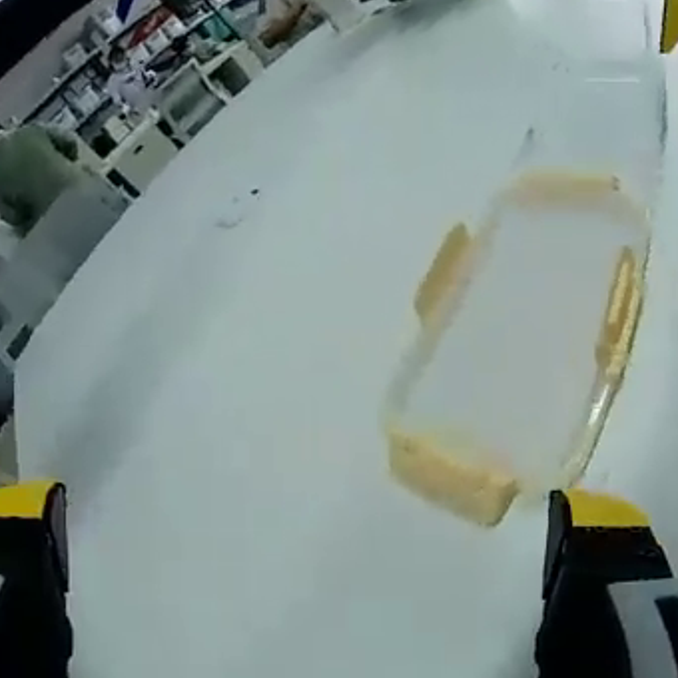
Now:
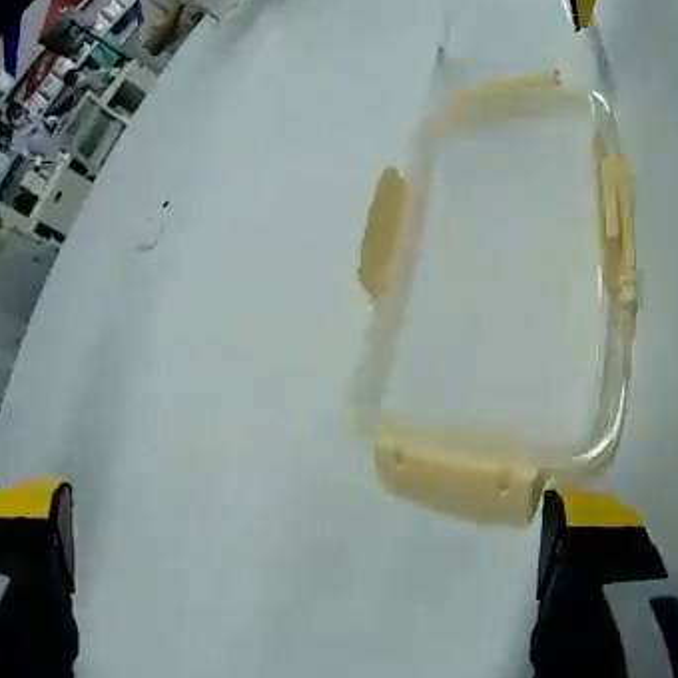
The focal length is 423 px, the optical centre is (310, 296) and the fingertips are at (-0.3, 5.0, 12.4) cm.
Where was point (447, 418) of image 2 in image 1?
[453, 427]
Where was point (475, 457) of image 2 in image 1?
[466, 458]
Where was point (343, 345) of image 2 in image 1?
[385, 358]
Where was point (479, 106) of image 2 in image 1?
[549, 189]
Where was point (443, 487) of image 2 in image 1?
[436, 480]
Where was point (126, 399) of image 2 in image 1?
[172, 360]
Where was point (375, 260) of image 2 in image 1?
[430, 298]
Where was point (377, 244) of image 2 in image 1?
[435, 286]
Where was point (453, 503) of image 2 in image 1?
[440, 496]
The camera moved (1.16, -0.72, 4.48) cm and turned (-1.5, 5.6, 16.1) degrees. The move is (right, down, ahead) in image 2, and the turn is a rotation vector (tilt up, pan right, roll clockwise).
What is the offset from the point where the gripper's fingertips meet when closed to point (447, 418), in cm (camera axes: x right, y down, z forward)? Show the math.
Same point in image 1: (453, 427)
Lens distortion: large, but it has little effect on this depth
With the camera's turn undone = (453, 427) rotated by (1.5, -5.6, -16.1) degrees = (436, 374)
Shift in y = 374 - 418 = -44 px
Pixels from centre = 374 - 296 = 78 px
Depth = (focal length * move down - pixels from centre * move ahead) / shift = (423 * (-0.72) - 78 * 4.48) / (-44) = (-304.56 - 349.44) / (-44) = -654 / (-44) = 14.9 cm
Right of the camera: about 5.1 cm
Down from the camera: about 4.6 cm
Offset = (right, down, depth) - fingertips = (5.1, 4.6, 14.9) - (-0.3, 5.0, 12.4) = (5.4, -0.4, 2.5) cm
Would closing now pinch that exact spot? no
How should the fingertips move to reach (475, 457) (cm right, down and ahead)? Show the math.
Same point in image 1: (466, 458)
Lens distortion: large, but it has little effect on this depth
With the camera's turn undone = (466, 458) rotated by (1.5, -5.6, -16.1) degrees = (455, 399)
Shift in y = 399 - 457 = -58 px
Pixels from centre = 399 - 296 = 103 px
Depth = (focal length * move down - pixels from centre * move ahead) / shift = (423 * (-0.72) - 103 * 4.48) / (-58) = (-304.56 - 461.44) / (-58) = -766 / (-58) = 13.2 cm
Right of the camera: about 5.8 cm
Down from the camera: about 5.6 cm
Offset = (right, down, depth) - fingertips = (5.8, 5.6, 13.2) - (-0.3, 5.0, 12.4) = (6.1, 0.6, 0.8) cm
Would closing now pinch that exact spot? no
